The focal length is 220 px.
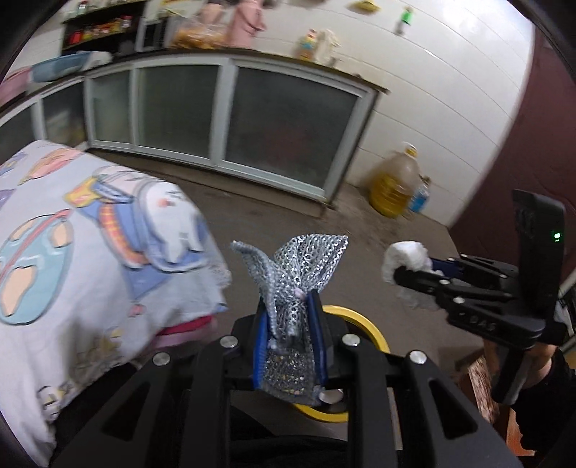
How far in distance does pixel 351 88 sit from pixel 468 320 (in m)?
0.892

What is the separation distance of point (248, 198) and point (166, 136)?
1.929ft

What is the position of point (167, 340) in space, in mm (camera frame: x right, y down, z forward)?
(-247, 196, 375)

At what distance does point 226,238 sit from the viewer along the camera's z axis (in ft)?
3.016

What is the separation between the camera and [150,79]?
717 millimetres

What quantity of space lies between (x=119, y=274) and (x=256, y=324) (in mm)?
208

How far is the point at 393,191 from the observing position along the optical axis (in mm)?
1279

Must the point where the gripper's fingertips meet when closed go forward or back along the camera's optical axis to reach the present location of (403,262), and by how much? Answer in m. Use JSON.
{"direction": "forward", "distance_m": 0.041}

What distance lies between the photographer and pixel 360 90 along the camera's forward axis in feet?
2.235

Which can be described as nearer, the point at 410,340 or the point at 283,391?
the point at 283,391

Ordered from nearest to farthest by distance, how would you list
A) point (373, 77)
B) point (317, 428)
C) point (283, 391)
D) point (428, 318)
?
1. point (283, 391)
2. point (317, 428)
3. point (428, 318)
4. point (373, 77)

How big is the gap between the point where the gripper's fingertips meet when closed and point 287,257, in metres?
0.027

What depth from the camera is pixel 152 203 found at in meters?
0.246

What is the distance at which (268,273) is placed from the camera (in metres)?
0.113

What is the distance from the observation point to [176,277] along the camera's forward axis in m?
0.293

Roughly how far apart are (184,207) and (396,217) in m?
1.455

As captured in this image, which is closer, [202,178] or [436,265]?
[436,265]

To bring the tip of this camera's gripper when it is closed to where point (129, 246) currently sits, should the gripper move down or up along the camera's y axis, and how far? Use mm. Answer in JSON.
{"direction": "up", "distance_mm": 33}

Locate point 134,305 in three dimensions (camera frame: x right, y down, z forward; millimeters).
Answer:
(-199, 78, 228)

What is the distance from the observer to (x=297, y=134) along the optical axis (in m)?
0.889

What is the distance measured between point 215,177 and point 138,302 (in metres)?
0.980

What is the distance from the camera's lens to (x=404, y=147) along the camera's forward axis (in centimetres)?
127.1

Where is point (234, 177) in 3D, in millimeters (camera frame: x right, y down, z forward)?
(-274, -348, 1079)

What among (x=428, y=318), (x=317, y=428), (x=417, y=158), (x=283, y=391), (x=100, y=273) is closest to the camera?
(x=283, y=391)

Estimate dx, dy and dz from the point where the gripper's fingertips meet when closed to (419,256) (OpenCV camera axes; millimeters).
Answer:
(114, -25, 36)

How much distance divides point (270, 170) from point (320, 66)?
561 millimetres

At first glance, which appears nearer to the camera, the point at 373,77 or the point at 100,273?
the point at 100,273
